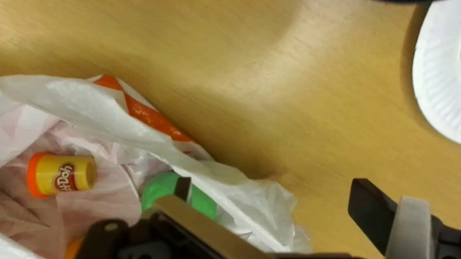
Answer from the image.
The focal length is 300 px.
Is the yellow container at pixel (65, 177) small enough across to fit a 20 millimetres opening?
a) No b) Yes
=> a)
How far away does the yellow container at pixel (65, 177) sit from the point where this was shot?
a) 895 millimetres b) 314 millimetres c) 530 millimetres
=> b)
